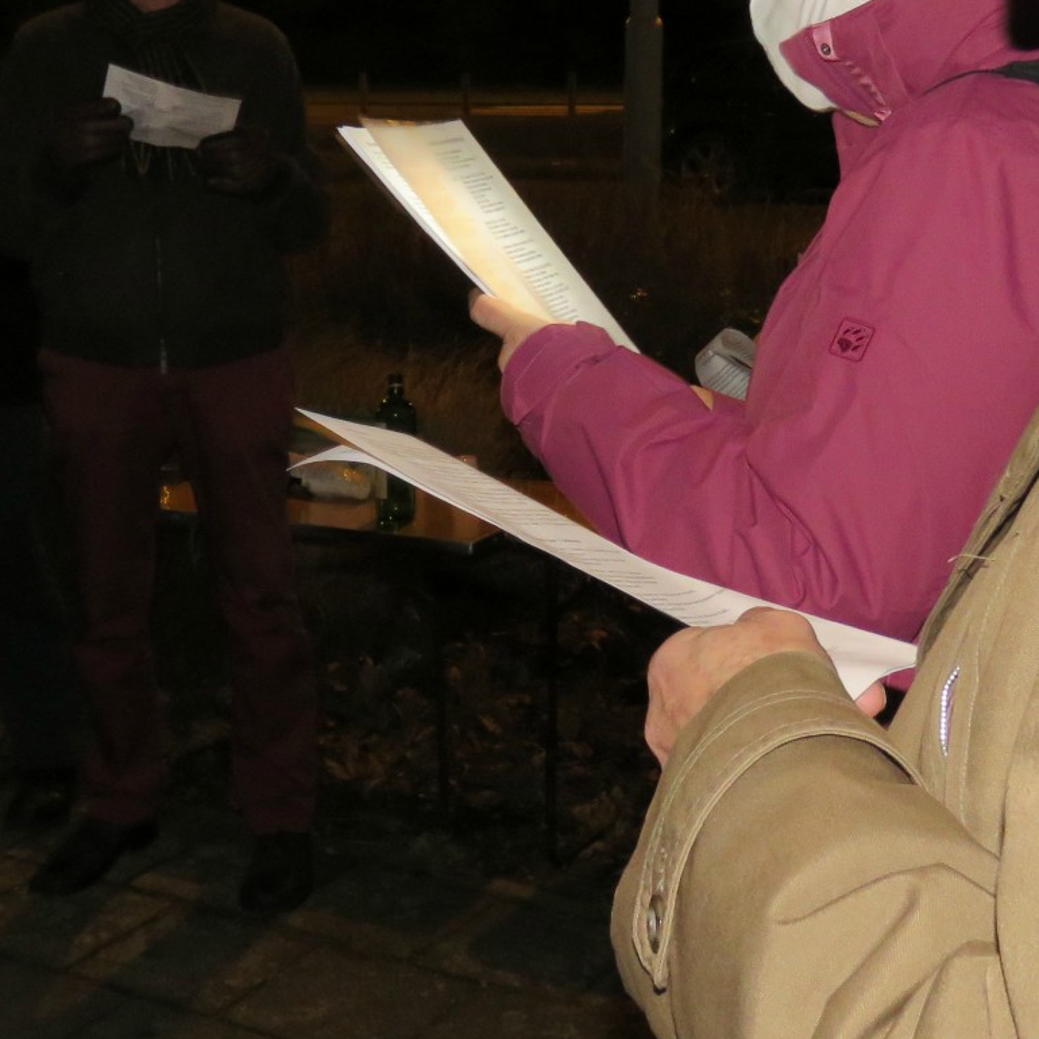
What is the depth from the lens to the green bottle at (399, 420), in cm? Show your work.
Opposite edges: (396, 373), (399, 531)
True size across the view ≈ 40.6 cm
Size in the image = √((399 − 396)² + (531 − 373)²) = 158 px
Focal length ≈ 1800 px
Distance = focal length × true size / size in the image = 1800 × 40.6 / 158 = 462.5 cm
